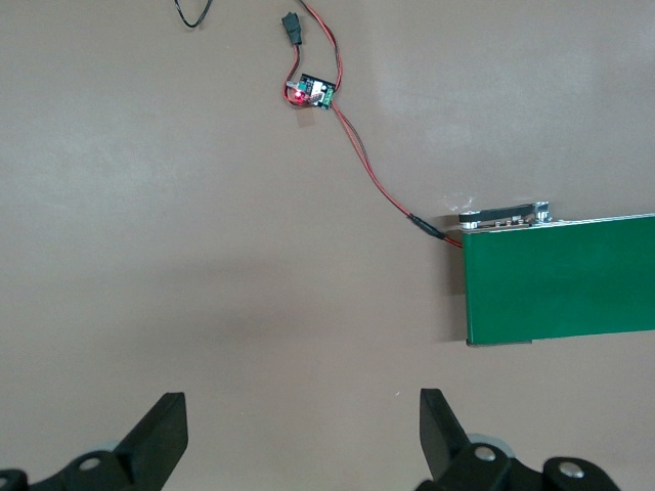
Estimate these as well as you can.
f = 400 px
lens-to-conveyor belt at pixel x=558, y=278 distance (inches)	19.6
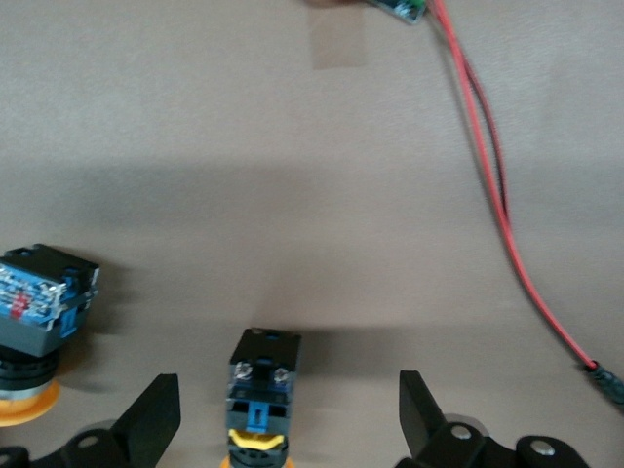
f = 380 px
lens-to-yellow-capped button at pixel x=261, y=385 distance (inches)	6.5
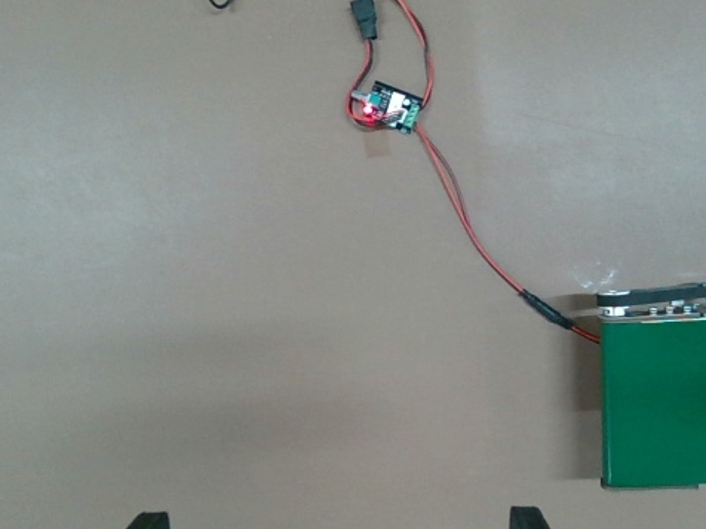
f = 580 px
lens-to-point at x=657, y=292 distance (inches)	19.2
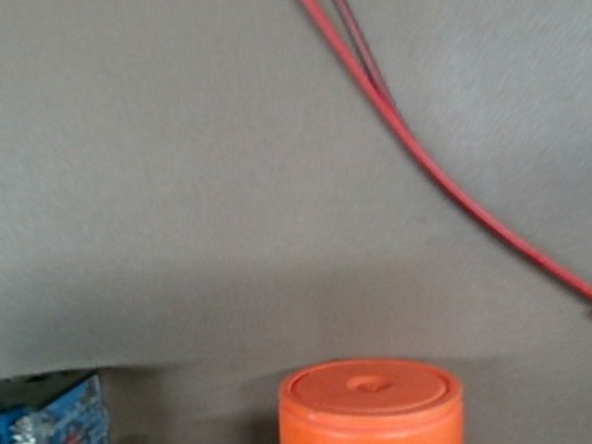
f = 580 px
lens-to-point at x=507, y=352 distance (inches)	6.3
